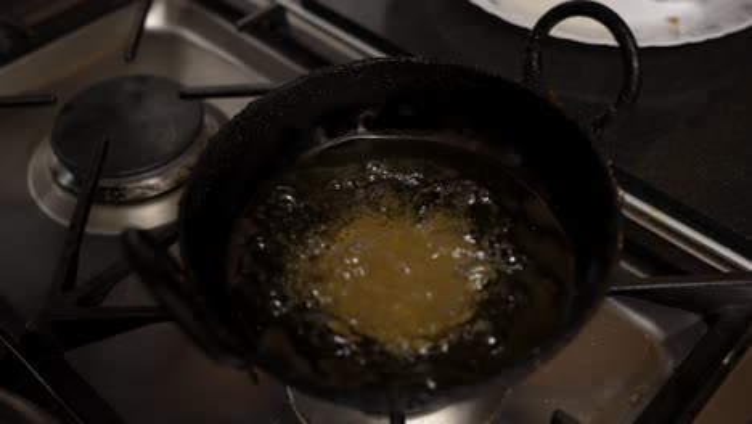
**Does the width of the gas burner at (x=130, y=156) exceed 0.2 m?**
no

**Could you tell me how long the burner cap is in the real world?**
Looks like 0.080 m.

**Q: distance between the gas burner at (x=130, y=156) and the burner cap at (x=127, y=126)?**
Straight line: 0.025 m.

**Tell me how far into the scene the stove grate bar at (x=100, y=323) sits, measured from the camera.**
I'd say 0.527 m.

